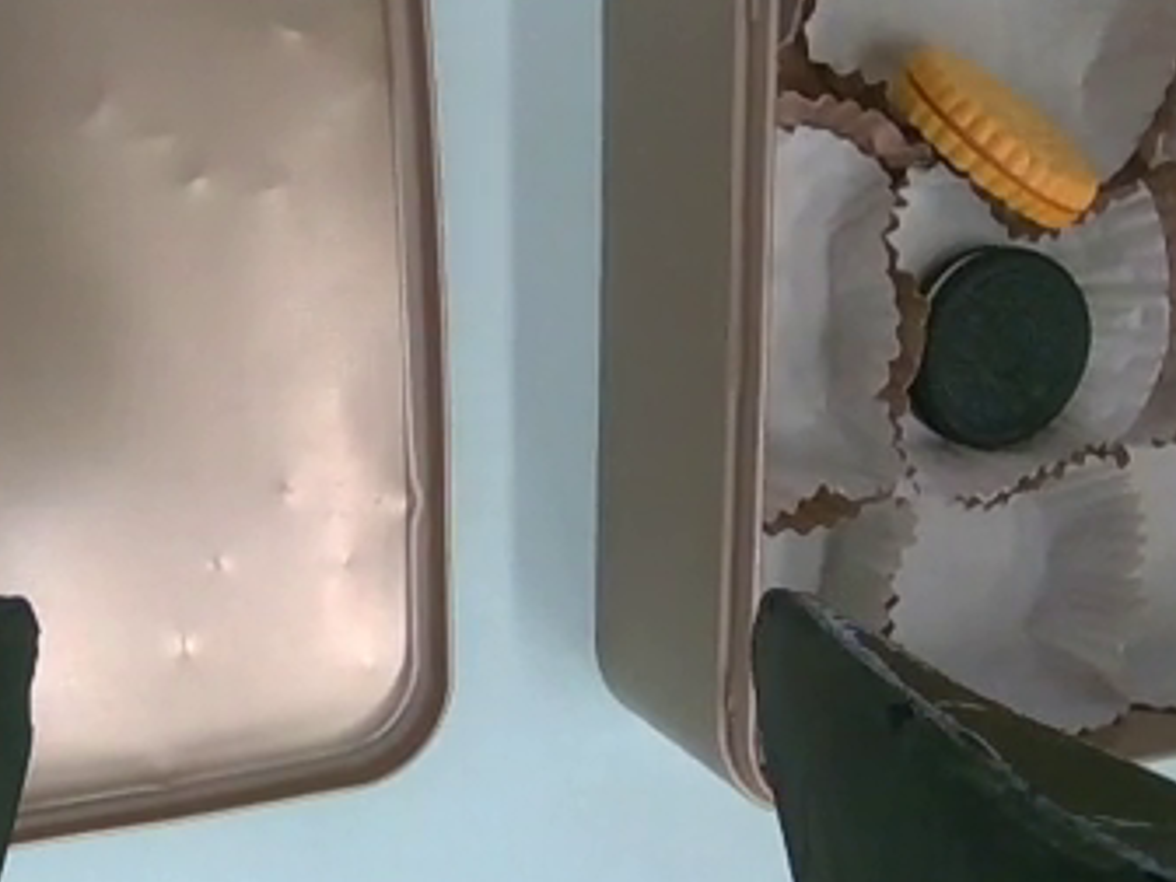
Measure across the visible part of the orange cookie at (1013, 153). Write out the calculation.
Physical size ≈ 4.7 cm
Opposite edges: (905, 66), (1085, 211)
Size in pixels = √((1085 - 905)² + (211 - 66)²) = 231 px
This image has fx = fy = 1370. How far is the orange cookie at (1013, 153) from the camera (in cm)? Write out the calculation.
Distance from the camera = focal length · physical size / size in pixels = 1370 · 4.7 / 231 = 27.9 cm
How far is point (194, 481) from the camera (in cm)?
27.0
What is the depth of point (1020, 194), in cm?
27.5
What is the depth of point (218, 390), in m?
0.268
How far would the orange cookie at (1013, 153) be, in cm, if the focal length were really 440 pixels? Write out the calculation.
Distance from the camera = focal length · physical size / size in pixels = 440 · 4.7 / 231 = 9.0 cm
